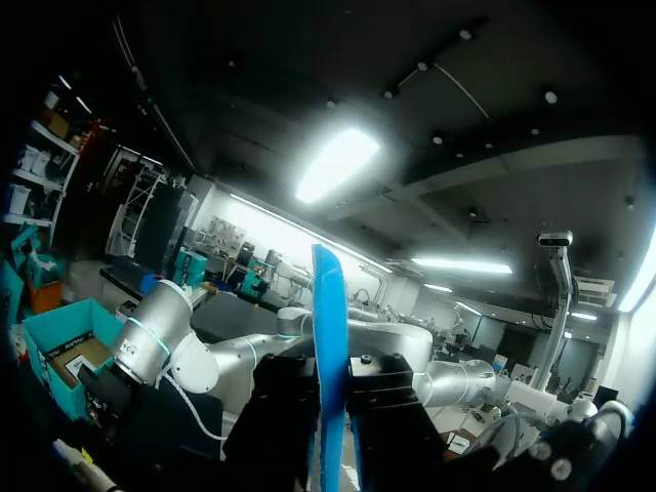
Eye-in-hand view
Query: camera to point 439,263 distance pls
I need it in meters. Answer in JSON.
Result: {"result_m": 3.47}
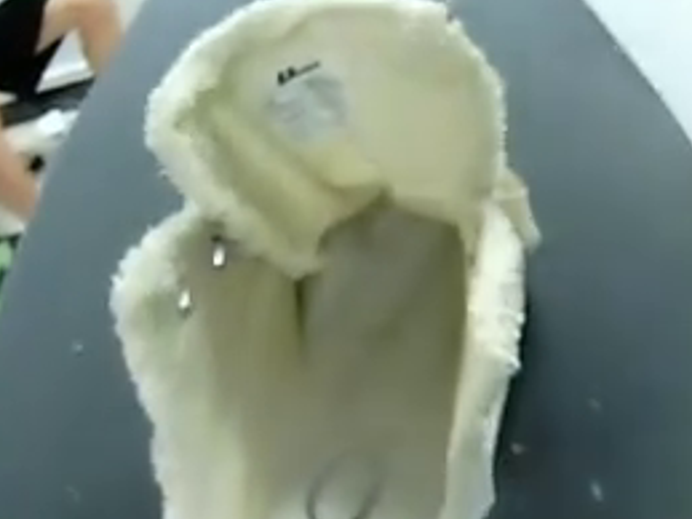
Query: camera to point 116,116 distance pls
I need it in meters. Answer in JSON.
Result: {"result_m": 0.35}
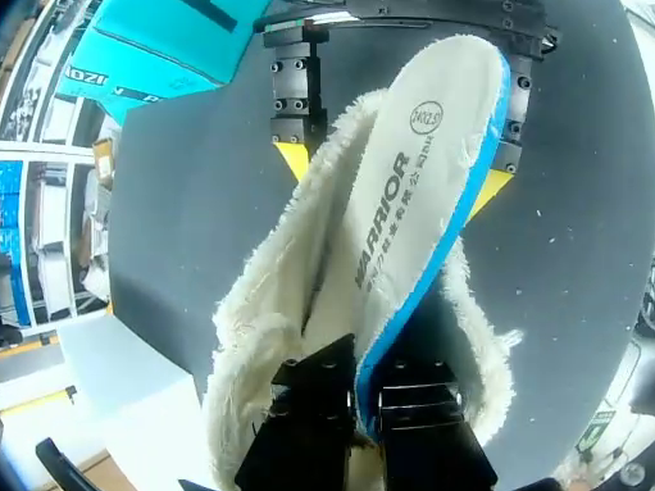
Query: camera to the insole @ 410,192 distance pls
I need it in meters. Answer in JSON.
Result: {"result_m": 0.08}
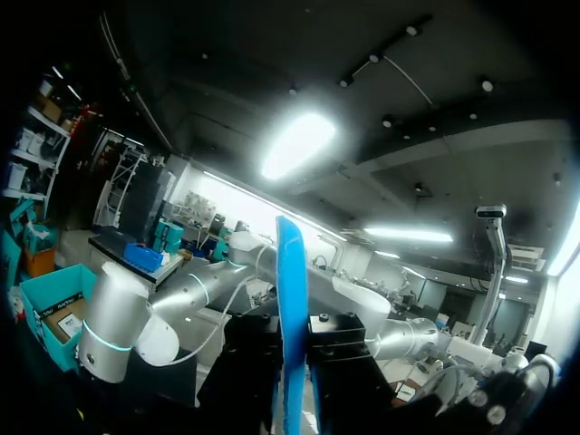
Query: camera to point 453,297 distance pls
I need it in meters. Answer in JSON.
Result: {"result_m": 4.51}
